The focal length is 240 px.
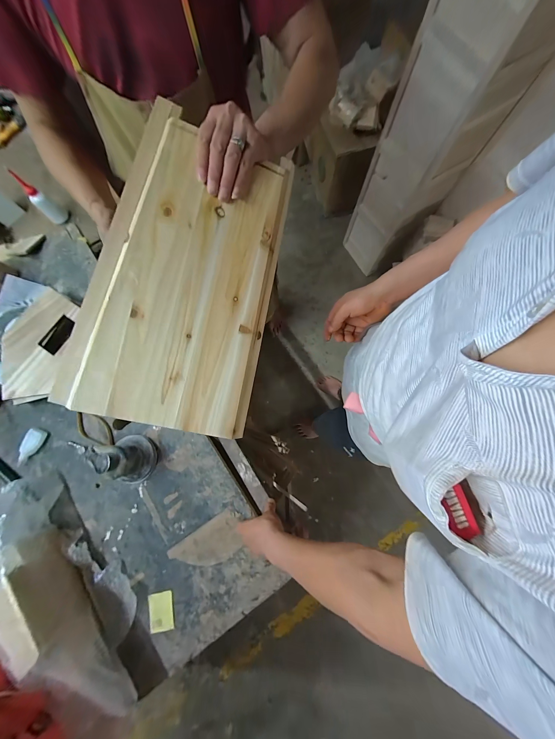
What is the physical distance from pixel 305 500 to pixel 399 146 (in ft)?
5.618

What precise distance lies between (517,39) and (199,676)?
2.536 metres

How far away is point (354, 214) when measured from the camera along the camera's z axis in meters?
1.345

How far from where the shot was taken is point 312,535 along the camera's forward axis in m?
1.276

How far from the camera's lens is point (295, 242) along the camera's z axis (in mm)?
1637

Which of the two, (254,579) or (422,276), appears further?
(254,579)

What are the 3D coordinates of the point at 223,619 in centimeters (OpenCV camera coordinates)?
(-12.3, 57.6, 55.5)

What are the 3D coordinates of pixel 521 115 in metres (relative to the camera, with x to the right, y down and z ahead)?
(0.806, -0.840, 0.797)

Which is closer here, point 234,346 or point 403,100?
point 234,346

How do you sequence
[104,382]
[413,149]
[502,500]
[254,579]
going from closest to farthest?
[502,500] < [104,382] < [254,579] < [413,149]

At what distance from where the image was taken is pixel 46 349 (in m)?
0.652

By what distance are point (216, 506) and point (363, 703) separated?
1.534m

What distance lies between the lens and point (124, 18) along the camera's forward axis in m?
0.358

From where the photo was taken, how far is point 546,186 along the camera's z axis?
192mm

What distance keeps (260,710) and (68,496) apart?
59.40 inches

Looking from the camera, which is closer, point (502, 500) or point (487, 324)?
point (502, 500)

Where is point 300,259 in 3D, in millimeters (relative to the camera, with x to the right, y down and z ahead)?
(161, -769, 1677)

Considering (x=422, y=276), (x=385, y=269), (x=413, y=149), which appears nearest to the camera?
(x=422, y=276)

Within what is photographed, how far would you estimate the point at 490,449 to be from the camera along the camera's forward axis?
0.542 feet

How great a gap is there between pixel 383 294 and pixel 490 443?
33.7cm

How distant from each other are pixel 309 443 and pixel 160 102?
4.538 feet

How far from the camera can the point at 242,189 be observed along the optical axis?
0.360 metres

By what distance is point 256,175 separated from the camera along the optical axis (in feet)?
1.202
